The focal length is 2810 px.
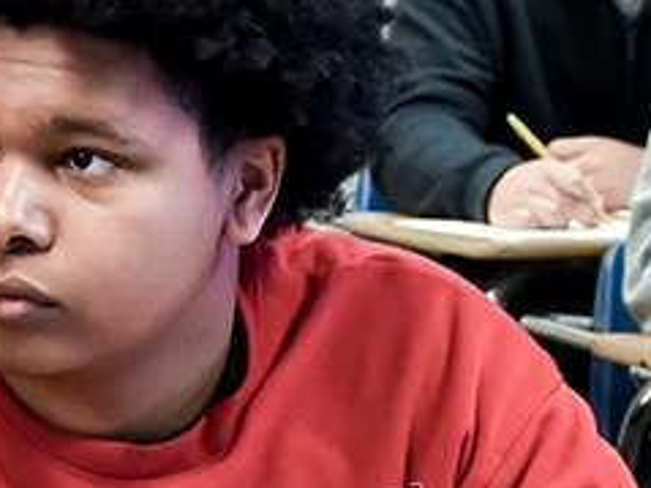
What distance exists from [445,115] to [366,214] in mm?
223

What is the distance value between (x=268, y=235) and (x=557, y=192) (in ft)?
7.41

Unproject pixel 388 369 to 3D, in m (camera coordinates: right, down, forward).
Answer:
(0.04, 0.08, 1.70)

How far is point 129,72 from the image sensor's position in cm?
159

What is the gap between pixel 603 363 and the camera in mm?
3629

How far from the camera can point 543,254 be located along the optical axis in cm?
384

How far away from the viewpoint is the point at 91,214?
1.58 metres

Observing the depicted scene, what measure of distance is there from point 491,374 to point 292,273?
0.14 m

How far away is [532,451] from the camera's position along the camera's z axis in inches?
67.4

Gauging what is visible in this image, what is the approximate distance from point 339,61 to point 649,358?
1.44 m

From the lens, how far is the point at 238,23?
1.61 meters

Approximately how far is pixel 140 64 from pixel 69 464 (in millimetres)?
228

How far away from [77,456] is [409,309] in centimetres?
25

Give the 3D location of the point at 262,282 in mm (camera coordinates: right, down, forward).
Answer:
(-38, 23, 1726)

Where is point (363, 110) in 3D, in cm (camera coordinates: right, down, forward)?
(2, -8, 176)

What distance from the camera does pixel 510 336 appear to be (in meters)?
1.75

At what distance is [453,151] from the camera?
4.15 m

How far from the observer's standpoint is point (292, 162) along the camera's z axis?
1.73 meters
